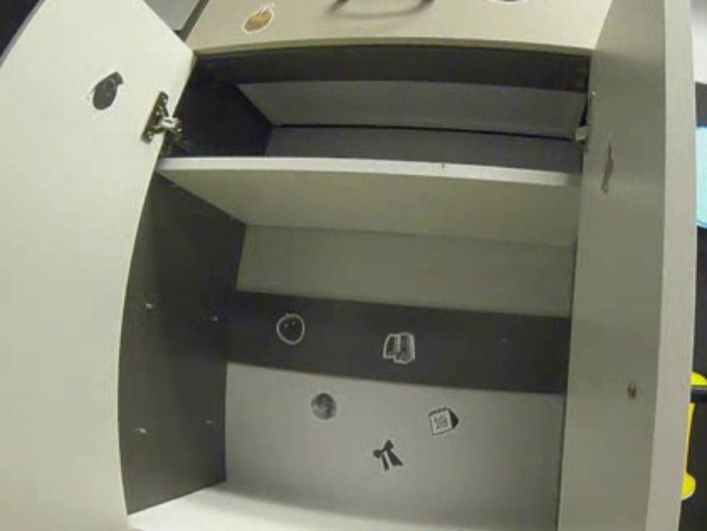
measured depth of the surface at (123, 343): 55.2cm.
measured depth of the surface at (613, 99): 32.0cm.
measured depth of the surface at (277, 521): 62.5cm.
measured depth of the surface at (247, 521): 60.6cm.
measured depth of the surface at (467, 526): 64.3cm.
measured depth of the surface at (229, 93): 71.0cm.
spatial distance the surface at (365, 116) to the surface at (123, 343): 48.3cm.
